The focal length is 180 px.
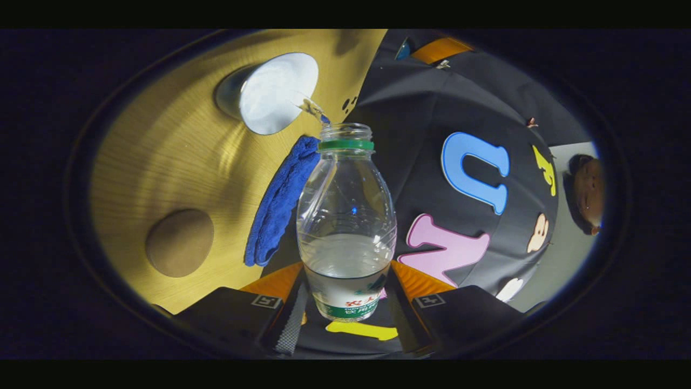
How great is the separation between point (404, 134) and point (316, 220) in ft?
1.512

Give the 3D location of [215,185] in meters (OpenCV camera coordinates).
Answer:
(-0.137, -0.016, 0.141)

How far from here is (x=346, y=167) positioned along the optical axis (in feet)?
0.301

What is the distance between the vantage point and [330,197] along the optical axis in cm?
8.8

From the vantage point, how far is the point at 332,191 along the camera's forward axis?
89 millimetres

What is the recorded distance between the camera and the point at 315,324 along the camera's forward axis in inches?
17.28

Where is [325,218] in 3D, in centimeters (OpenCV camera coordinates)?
(-1.1, 1.2, 8.8)

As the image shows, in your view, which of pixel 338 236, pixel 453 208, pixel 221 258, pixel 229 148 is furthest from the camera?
pixel 453 208

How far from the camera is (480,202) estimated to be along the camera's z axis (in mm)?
371

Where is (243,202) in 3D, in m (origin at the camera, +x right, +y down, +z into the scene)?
(-0.145, 0.005, 0.211)

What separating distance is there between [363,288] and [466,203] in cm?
43.1

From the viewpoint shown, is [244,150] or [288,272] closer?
[288,272]

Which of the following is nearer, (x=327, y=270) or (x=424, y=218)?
(x=327, y=270)

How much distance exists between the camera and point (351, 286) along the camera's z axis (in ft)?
0.307

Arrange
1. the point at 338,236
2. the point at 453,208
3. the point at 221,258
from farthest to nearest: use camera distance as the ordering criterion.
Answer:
the point at 453,208, the point at 221,258, the point at 338,236

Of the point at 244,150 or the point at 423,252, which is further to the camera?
the point at 423,252

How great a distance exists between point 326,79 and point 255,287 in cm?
32.7

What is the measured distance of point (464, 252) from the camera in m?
0.393

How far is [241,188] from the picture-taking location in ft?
0.622

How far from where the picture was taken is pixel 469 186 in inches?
14.74

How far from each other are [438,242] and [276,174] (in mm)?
432

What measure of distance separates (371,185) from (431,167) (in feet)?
1.301

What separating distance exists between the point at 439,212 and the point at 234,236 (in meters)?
0.460
